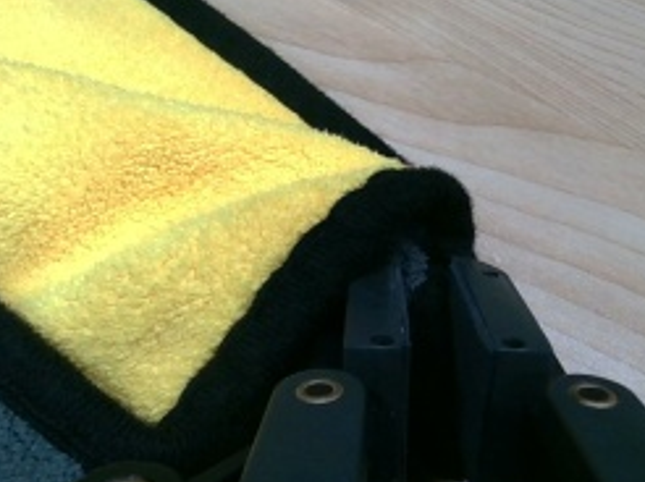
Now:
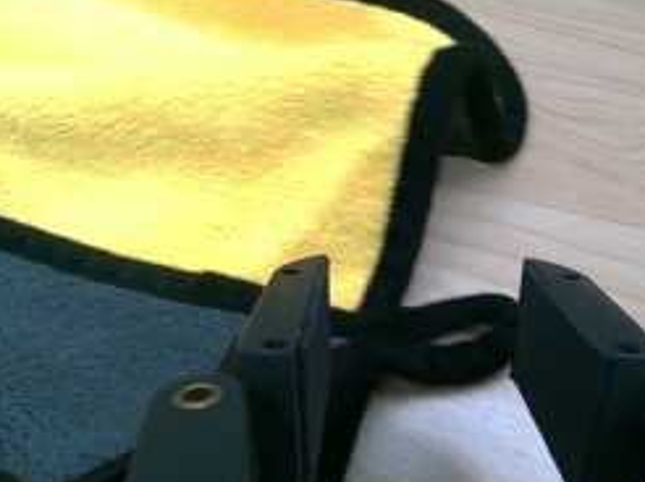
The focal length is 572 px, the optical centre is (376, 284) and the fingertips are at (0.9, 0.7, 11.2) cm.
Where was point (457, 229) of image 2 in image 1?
[552, 237]
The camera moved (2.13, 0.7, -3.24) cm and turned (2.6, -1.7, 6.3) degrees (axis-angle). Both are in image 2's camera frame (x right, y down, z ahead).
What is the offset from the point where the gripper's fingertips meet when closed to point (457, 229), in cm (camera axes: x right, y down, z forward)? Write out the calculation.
Same point in image 1: (552, 237)
Lens distortion: small
Corrected for the turn = (552, 237) rotated by (-2.6, 1.7, -6.3) degrees = (565, 243)
Shift in x = 565 - 457 = 108 px
Pixels from centre = 565 - 376 = 189 px
Depth = (focal length * move right - pixels from centre * move ahead) / shift = (572 * 2.13 - 189 * (-3.24)) / 108 = (1218.36 - (-612.36)) / 108 = 1830.72 / 108 = 17.0 cm
Right of the camera = (x - centre x) * depth / focal length = (457 - 376) * 17.0 / 572 = 2.4 cm
Down from the camera = (y - centre y) * depth / focal length = (229 - 284) * 17.0 / 572 = -1.6 cm
From the fingertips = (right, down, depth) - fingertips = (2.4, -1.6, 17.0) - (0.9, 0.7, 11.2) = (1.5, -2.3, 5.8) cm
Would the fingertips close on that exact spot? no
